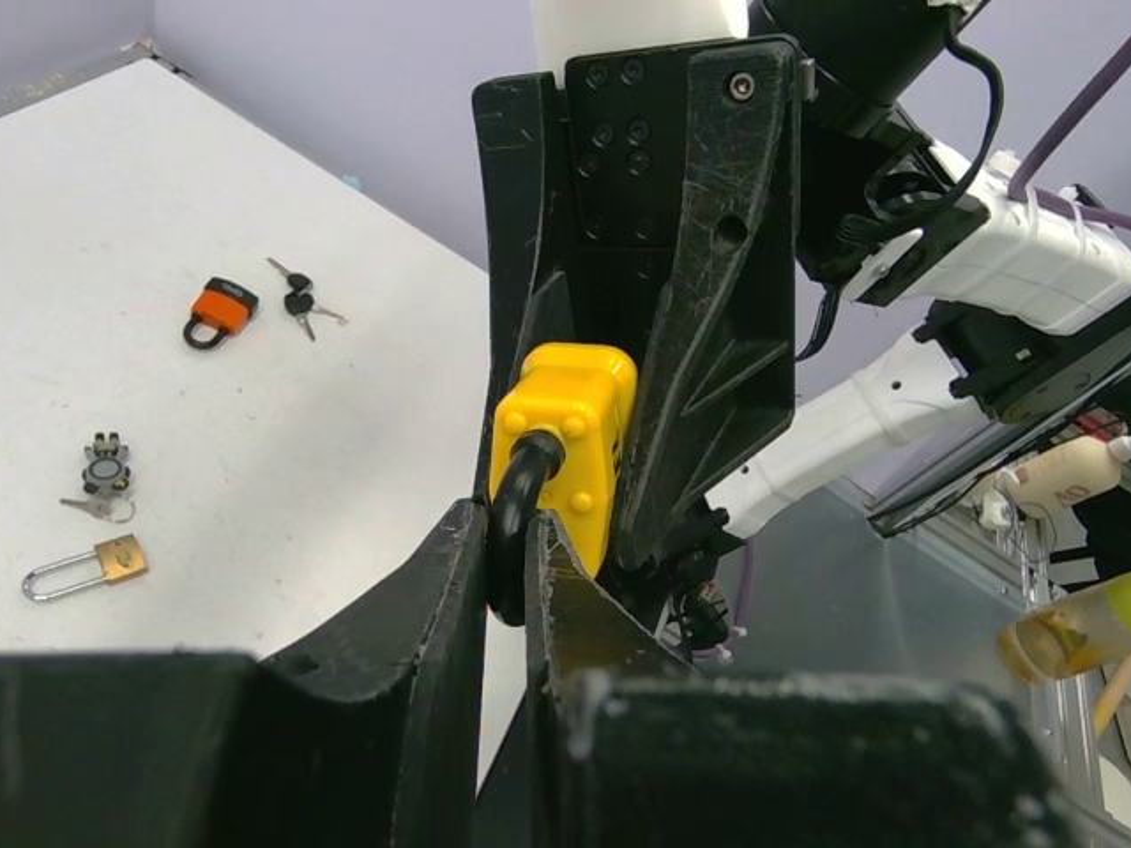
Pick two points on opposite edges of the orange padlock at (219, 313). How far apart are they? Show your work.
Physical size ≈ 6.7 cm
Edges: (197, 348), (238, 286)
Apparent size = √((238 − 197)² + (348 − 286)²) = 74 px
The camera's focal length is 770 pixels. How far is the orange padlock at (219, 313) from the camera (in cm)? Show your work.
Depth = focal length × physical size ÷ apparent size = 770 × 6.7 ÷ 74 = 69.7 cm
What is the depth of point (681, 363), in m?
0.18
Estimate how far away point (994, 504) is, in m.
1.02
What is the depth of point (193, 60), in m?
0.90
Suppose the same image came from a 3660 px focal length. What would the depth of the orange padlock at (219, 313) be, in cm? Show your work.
Depth = focal length × physical size ÷ apparent size = 3660 × 6.7 ÷ 74 = 331.4 cm
